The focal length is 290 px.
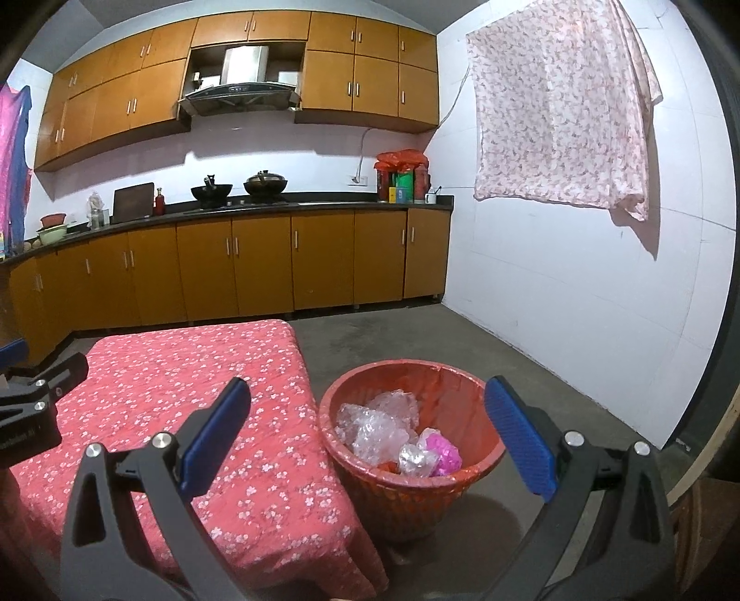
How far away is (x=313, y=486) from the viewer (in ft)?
0.82

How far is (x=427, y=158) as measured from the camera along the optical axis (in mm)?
2190

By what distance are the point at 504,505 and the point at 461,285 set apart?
1.58m

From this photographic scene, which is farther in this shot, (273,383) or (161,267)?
(161,267)

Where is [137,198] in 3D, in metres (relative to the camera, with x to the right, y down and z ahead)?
(-1.852, -0.827, 1.604)

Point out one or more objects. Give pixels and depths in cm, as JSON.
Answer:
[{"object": "pink wad", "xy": [446, 455], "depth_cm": 37.2}, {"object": "hanging flowered cloth", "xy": [560, 107], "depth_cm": 97.8}, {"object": "red basket", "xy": [412, 490], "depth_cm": 25.2}, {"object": "white wall", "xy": [579, 301], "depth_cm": 107.2}]

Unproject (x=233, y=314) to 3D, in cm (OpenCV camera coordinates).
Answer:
(-88.7, 8.3, 173.0)

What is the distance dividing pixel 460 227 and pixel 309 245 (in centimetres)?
106.6

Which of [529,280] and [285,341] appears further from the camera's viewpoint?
[529,280]

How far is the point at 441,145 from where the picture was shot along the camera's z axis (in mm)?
1968

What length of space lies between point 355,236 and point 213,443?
1.82m

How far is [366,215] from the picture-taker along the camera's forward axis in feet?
5.95

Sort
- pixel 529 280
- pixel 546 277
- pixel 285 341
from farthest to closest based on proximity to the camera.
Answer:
pixel 529 280
pixel 546 277
pixel 285 341

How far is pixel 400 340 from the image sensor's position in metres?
1.65

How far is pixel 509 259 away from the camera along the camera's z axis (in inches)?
59.10

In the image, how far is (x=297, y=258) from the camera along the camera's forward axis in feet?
5.77

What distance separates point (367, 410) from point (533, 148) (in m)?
1.66

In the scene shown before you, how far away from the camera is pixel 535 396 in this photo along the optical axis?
3.573 feet
